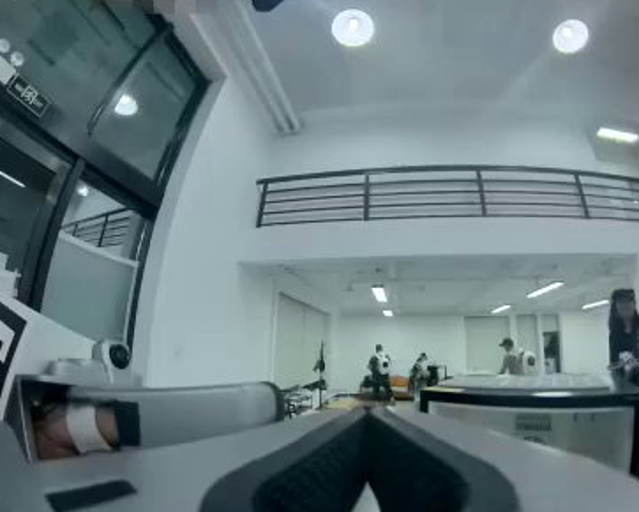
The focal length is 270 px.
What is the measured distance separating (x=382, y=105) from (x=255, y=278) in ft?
11.323

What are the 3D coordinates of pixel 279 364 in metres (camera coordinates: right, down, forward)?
(-0.793, 2.023, 4.816)

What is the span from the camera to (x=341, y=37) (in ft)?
9.659

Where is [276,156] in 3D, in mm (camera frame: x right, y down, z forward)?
(-749, -1658, 4384)

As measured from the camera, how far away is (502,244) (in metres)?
2.639

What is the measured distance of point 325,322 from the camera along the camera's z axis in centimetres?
714.3

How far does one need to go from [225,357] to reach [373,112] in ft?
14.037

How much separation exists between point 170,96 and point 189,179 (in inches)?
45.45

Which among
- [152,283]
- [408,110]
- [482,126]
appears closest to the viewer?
[152,283]

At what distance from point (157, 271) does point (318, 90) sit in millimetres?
3489

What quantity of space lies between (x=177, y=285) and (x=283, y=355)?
9.886ft

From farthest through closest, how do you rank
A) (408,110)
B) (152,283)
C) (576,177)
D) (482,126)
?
(408,110)
(482,126)
(576,177)
(152,283)

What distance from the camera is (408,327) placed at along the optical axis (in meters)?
6.446

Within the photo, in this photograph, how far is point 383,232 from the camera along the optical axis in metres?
3.134

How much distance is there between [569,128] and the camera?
3.061 metres

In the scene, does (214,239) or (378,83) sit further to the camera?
(378,83)

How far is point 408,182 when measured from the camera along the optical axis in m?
3.430

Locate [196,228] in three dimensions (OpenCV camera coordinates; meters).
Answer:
(-1.352, -0.306, 2.891)

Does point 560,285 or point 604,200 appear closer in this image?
point 604,200

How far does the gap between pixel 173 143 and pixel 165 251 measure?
1380mm

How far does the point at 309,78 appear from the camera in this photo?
3772 mm

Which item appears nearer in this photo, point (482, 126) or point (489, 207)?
point (489, 207)

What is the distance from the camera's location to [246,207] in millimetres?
3825
